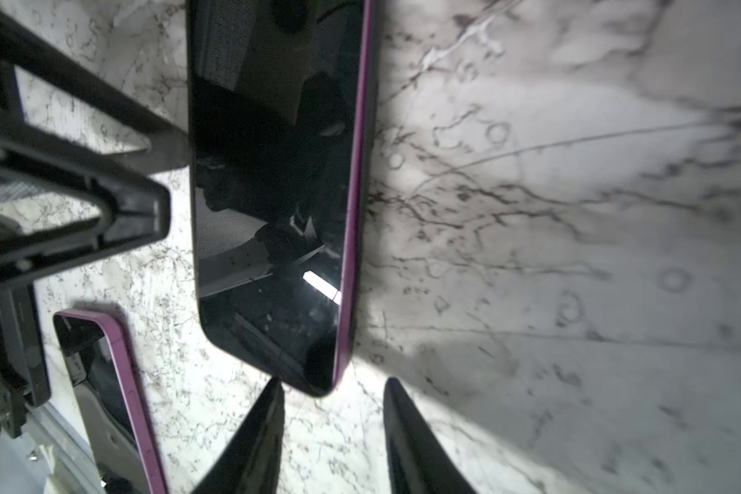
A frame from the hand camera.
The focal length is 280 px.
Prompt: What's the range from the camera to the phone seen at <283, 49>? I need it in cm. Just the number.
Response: 9.0

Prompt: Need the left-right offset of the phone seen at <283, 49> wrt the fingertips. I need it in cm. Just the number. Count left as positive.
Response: 1.5

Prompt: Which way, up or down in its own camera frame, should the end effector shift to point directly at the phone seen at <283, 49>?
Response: up

